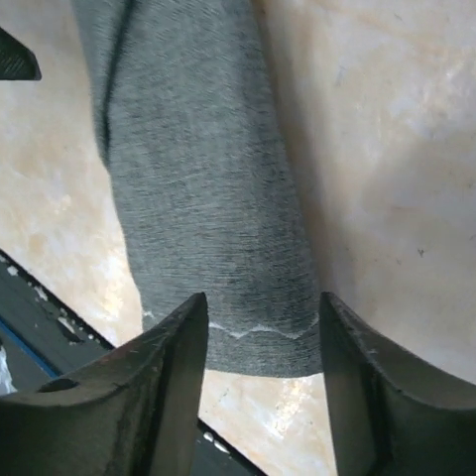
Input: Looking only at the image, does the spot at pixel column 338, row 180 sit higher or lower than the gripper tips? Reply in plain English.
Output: The spot at pixel column 338, row 180 is higher in the image.
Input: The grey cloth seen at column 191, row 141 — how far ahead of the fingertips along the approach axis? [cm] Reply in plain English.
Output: Only counting the approach direction, the grey cloth seen at column 191, row 141 is forward of the fingertip plane by 5.0 centimeters.
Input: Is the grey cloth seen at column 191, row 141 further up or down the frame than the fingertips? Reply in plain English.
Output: In the frame, the grey cloth seen at column 191, row 141 appears further up.
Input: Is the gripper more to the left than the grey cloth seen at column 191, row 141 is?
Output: No.
